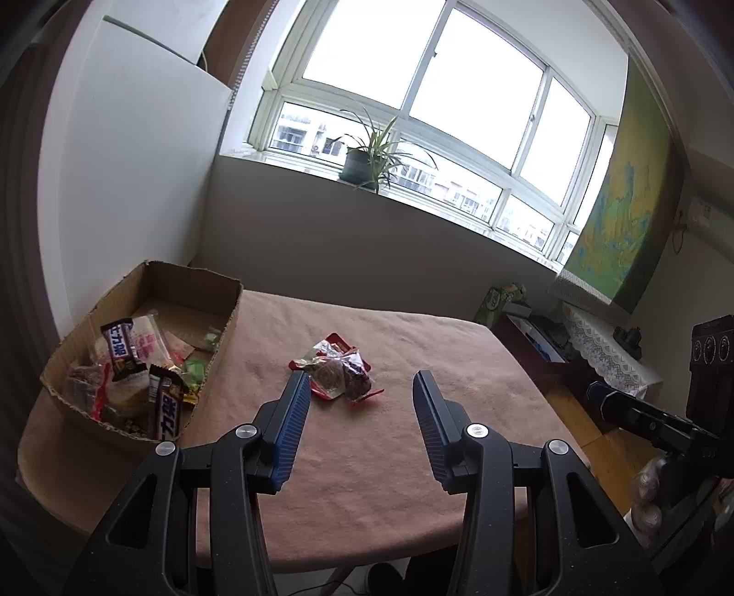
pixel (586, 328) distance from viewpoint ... 106.2 centimeters
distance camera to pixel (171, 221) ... 51.0 centimeters
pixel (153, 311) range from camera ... 32.5 centimeters
